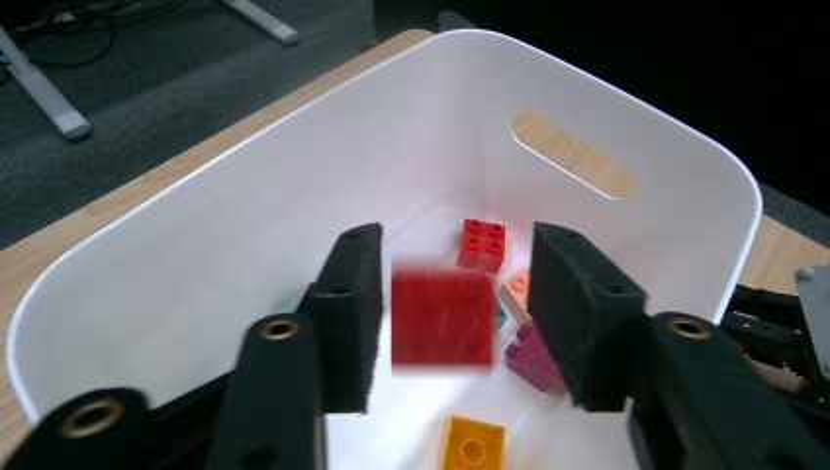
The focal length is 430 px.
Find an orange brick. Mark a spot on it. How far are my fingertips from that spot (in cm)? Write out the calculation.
Where the fingertips would meet: at (451, 263), depth ≈ 11.4 cm
Orange brick: at (472, 443), depth ≈ 23.1 cm
Forward = object depth - fingertip depth = 23.1 - 11.4 = 11.7 cm
Right of the fingertips ≈ 2.2 cm
Down from the fingertips ≈ 10.6 cm
Total distance = √(forward² + right² + down²) = √(11.7² + 2.2² + 10.6²) = 15.9 cm
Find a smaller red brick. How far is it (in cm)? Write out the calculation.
Location: (480, 241)
Opposite edges: (460, 241), (504, 250)
Size in the image = √((504 - 460)² + (250 - 241)²) = 45 px
Actual size ≈ 3.2 cm
Distance = focal length × actual size / size in the image = 430 × 3.2 / 45 = 30.6 cm
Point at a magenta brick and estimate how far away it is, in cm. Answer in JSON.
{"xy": [533, 355], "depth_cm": 25.7}
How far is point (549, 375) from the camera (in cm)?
25.3
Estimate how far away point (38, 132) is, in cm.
124.0
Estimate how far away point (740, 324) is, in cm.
24.7
